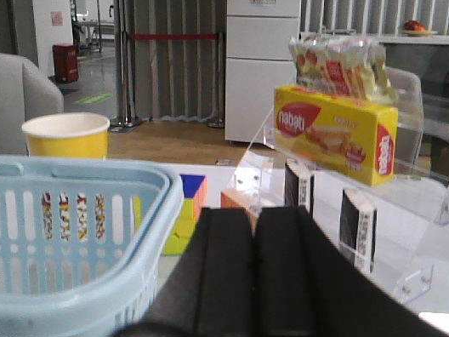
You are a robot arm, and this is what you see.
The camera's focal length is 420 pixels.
Suppose the planner flips the frame vertically. Which side, left or right, holds the popcorn cup? left
Which direction, left or right, would you tug the popcorn cup to get it nearer the middle of the image? right
